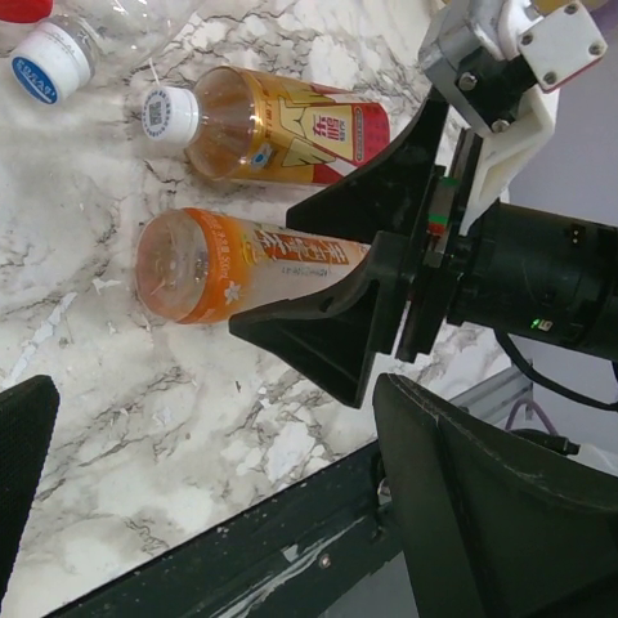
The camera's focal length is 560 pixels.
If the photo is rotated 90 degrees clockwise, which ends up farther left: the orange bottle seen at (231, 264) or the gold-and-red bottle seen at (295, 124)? the orange bottle
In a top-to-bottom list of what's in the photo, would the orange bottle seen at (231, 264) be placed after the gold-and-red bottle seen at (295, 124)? yes
